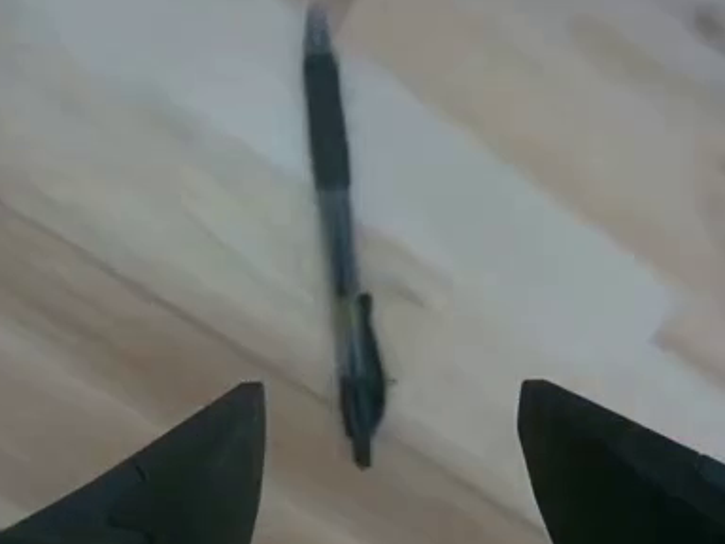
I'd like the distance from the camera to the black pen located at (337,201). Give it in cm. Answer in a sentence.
It's roughly 20.0 cm from the lens.
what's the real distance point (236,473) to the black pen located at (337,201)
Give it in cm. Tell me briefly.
Roughly 12.8 cm in a straight line.
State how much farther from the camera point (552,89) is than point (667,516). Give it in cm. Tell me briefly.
Something like 14.7 cm.
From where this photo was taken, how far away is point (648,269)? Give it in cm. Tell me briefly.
Approximately 21.9 cm.
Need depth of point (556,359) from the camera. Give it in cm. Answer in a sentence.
Its depth is about 21.3 cm.
